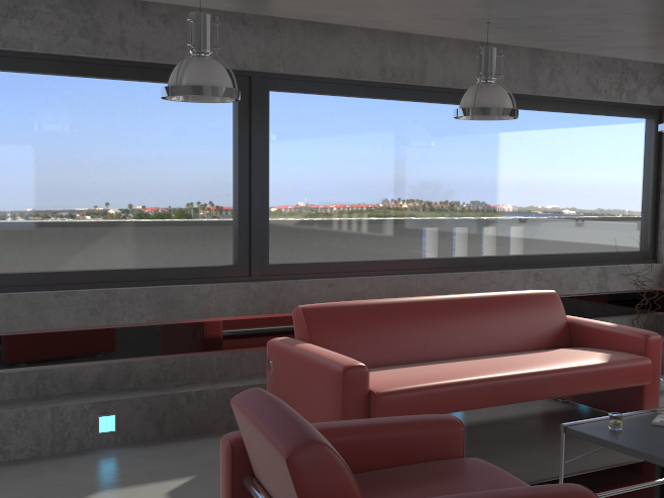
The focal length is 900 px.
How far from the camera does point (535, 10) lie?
4960mm

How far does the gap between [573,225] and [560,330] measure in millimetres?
1669

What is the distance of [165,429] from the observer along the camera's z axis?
5.85 metres

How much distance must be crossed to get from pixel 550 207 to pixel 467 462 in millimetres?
4629

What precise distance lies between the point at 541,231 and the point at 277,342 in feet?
10.4

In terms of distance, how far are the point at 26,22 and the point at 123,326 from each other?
2.00 m

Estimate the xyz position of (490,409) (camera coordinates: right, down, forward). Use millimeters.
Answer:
(1196, 1210, 6674)

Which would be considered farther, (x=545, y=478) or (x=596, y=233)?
(x=596, y=233)

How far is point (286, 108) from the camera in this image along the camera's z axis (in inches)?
261

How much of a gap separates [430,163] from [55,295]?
3.13 m

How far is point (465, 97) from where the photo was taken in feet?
17.5

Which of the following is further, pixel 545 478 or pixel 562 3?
pixel 545 478

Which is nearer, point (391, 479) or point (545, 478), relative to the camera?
point (391, 479)

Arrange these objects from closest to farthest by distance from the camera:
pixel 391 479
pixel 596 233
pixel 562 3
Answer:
pixel 391 479, pixel 562 3, pixel 596 233

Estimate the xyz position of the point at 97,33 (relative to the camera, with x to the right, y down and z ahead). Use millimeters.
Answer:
(-1485, -1365, 5808)

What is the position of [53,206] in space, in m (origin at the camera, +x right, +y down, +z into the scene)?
(-1.80, -0.27, 5.89)

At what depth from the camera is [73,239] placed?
5.96m

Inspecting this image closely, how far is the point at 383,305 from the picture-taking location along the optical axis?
6.08 m

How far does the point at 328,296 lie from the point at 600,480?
250 cm

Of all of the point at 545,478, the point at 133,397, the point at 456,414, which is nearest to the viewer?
the point at 545,478

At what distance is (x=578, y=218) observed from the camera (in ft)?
26.6

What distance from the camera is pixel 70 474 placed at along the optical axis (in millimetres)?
5147

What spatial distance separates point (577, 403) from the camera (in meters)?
6.88
